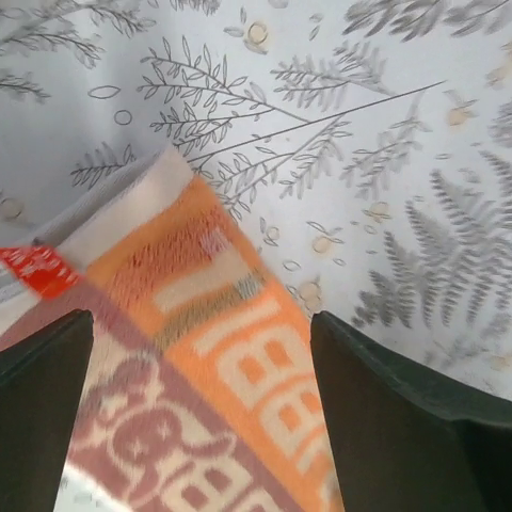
**Question:** Estimate how far the towel at (x=198, y=437) sits to the left or right of the gripper tips.
**Answer:** Roughly 0.2 cm left.

